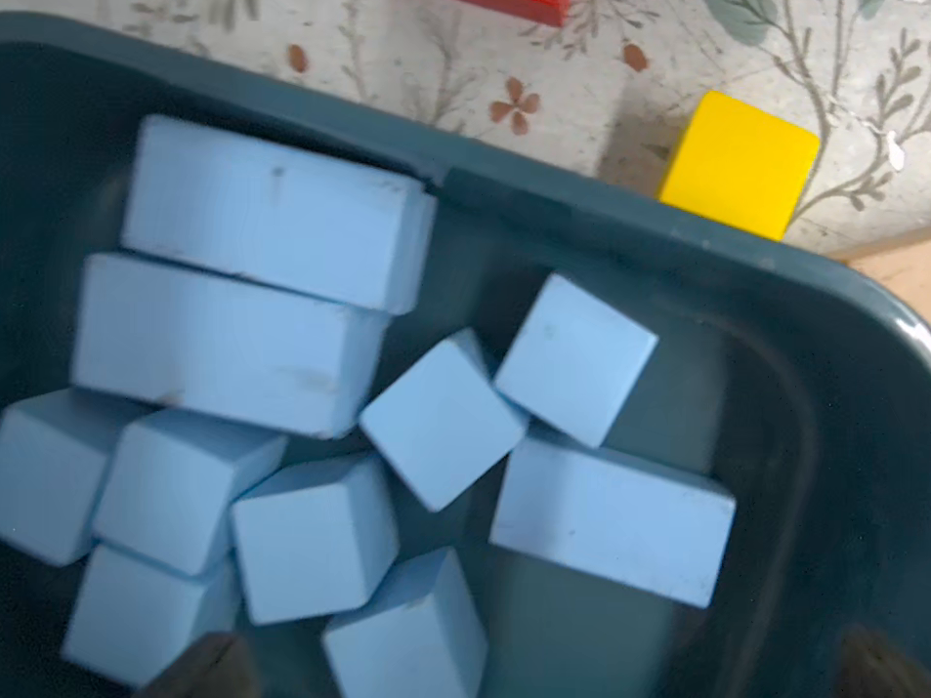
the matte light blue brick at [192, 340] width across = 3.0 cm
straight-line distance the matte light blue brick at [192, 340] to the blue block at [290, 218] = 3.7 cm
